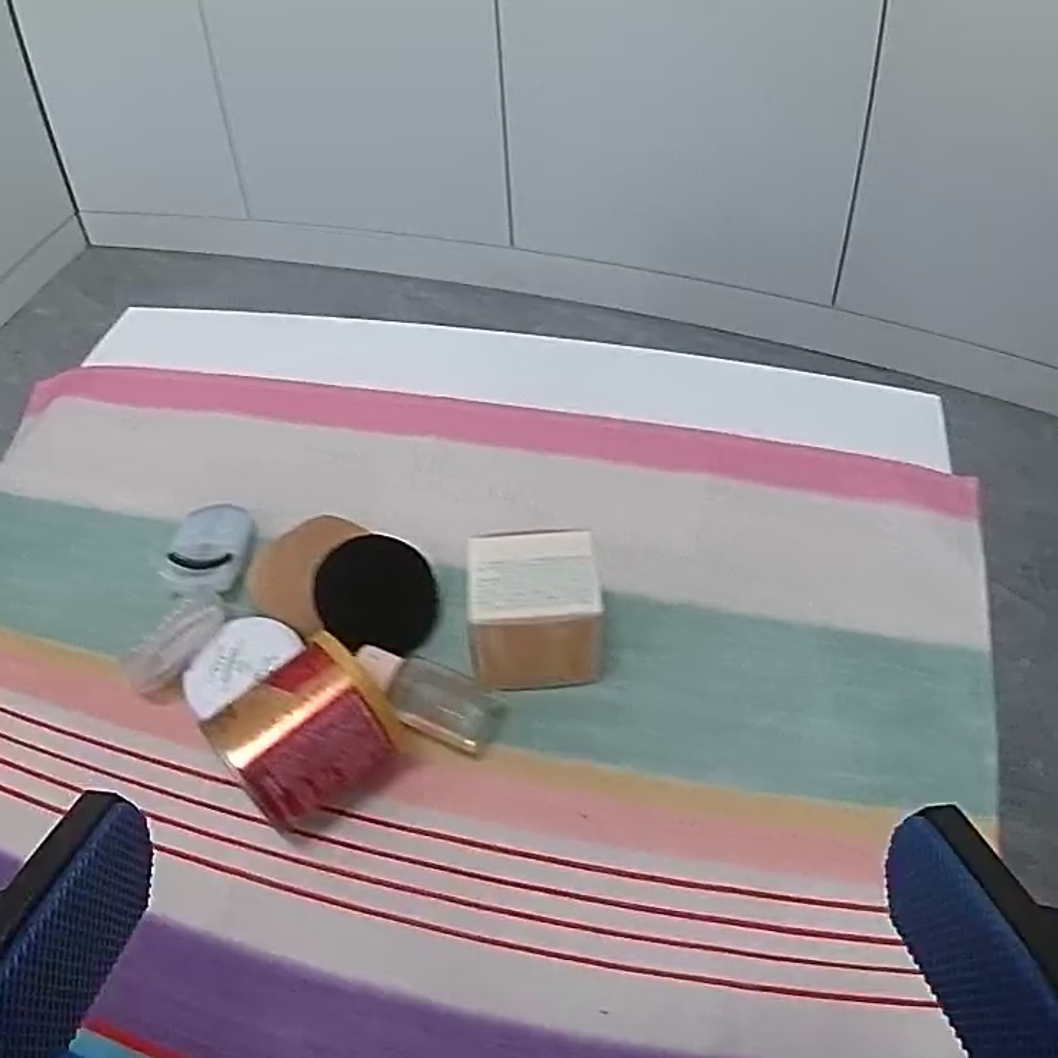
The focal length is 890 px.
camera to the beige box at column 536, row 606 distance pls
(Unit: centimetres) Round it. 34 cm
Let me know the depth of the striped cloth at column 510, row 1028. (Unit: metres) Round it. 0.28 m
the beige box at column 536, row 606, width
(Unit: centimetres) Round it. 5 cm
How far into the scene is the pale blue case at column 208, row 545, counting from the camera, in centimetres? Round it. 41 cm
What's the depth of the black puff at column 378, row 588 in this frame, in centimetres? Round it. 38 cm
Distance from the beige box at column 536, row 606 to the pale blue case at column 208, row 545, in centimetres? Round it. 17 cm
